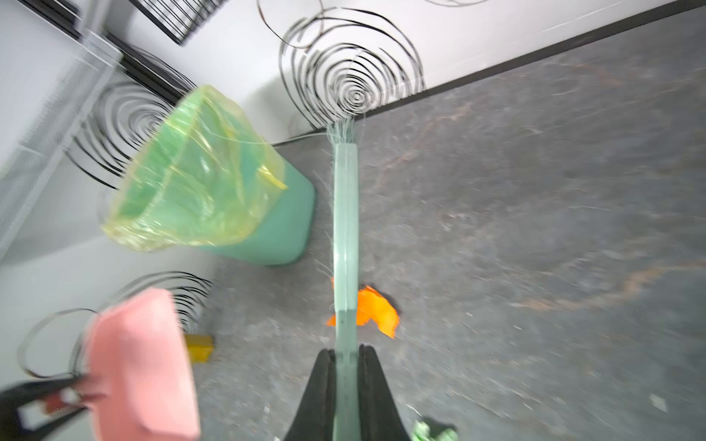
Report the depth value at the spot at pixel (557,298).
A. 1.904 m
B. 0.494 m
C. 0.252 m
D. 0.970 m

C

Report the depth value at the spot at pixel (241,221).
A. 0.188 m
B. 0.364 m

B

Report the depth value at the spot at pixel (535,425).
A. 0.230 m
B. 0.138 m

A

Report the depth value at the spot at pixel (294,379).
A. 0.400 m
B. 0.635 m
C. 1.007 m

A

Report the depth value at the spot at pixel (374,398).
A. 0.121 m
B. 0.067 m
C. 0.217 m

B

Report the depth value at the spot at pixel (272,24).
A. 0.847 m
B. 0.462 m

B

